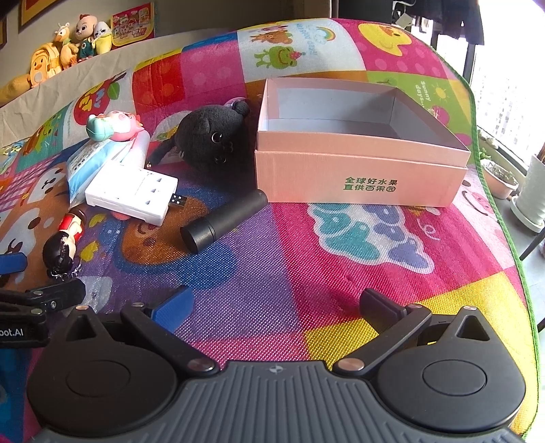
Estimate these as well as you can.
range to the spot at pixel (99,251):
17.4 cm.
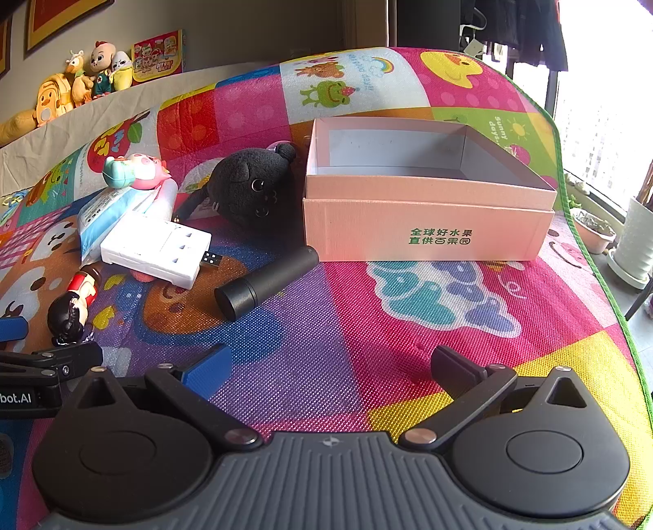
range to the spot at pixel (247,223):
23.1 cm.
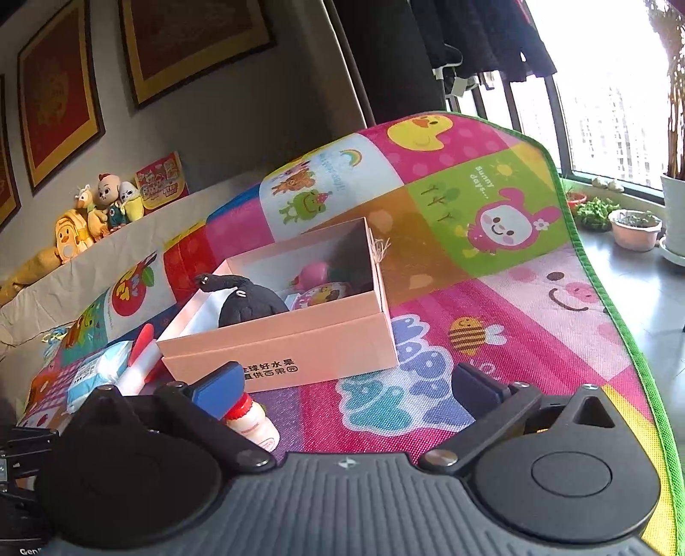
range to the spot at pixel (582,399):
7.0 cm.
